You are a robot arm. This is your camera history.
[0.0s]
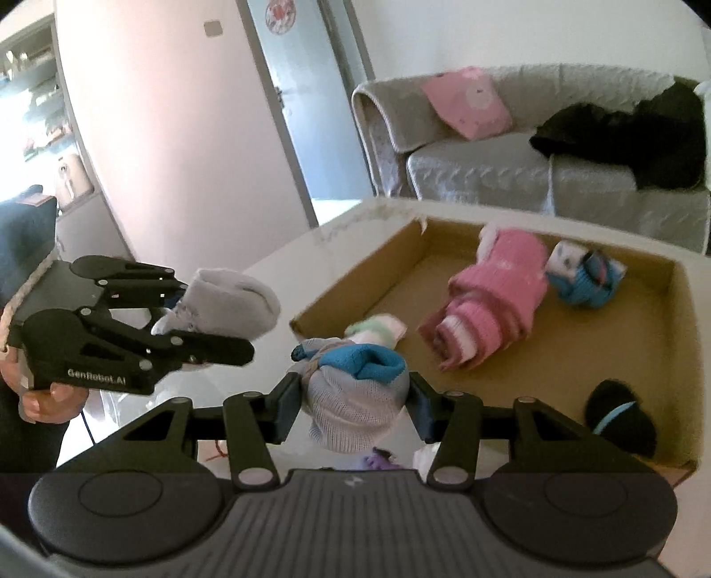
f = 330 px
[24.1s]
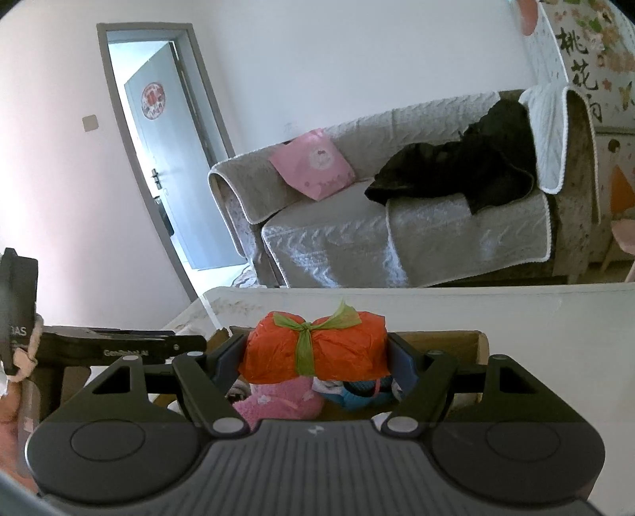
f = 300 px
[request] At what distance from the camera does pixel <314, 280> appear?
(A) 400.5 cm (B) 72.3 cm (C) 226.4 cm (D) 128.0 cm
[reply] D
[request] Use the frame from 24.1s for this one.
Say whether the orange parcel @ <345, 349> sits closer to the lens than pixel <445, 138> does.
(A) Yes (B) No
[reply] A
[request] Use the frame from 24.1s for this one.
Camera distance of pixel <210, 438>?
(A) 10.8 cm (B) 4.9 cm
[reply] B
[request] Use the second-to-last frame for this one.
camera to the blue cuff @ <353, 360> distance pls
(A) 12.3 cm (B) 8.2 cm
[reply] A
